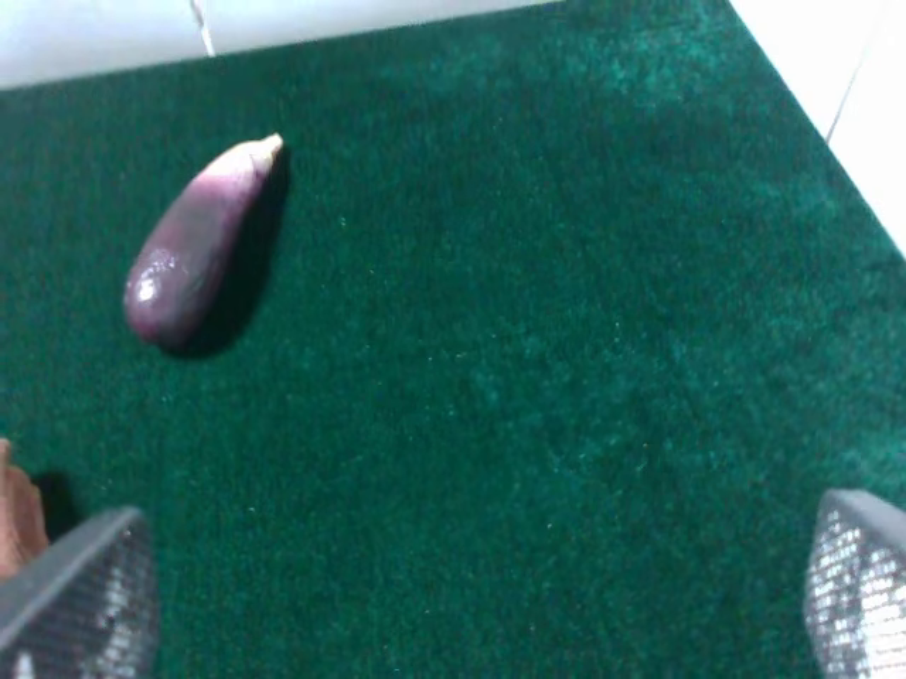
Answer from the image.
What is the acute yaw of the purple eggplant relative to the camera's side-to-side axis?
77 deg
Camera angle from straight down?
36 deg
